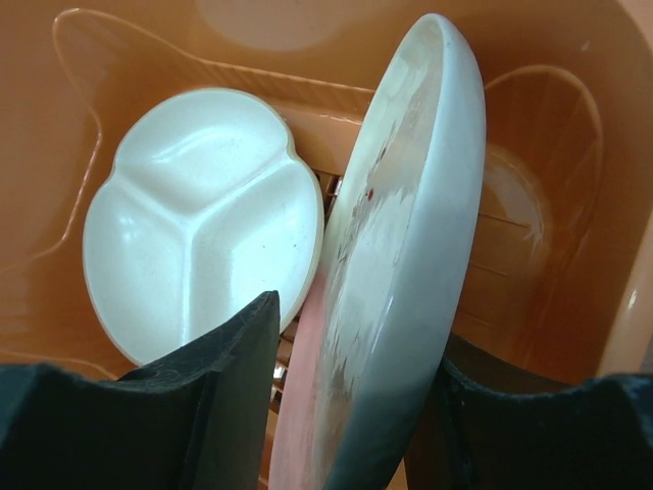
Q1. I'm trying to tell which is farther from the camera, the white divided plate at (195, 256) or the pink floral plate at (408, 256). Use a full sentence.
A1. Of the pair the white divided plate at (195, 256) and the pink floral plate at (408, 256), the one farther out is the white divided plate.

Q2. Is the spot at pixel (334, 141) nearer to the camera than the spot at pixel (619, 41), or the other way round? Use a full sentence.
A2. Looking at the spot at pixel (619, 41) and the spot at pixel (334, 141), what sits nearer the lens is the spot at pixel (619, 41).

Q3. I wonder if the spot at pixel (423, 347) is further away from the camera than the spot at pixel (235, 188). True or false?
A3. false

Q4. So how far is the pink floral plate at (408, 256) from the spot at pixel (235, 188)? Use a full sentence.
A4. The straight-line distance between the pink floral plate at (408, 256) and the spot at pixel (235, 188) is 0.222 metres.

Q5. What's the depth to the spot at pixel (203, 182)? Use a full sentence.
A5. The distance between the camera and the spot at pixel (203, 182) comes out to 0.299 metres.

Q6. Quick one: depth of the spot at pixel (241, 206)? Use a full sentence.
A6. The picture puts the spot at pixel (241, 206) at a depth of 0.282 metres.

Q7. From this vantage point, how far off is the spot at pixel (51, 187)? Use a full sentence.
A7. The distance between the camera and the spot at pixel (51, 187) comes out to 0.314 metres.

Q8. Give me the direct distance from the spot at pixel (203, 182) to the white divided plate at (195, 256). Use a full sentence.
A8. The distance from the spot at pixel (203, 182) to the white divided plate at (195, 256) is 0.056 metres.

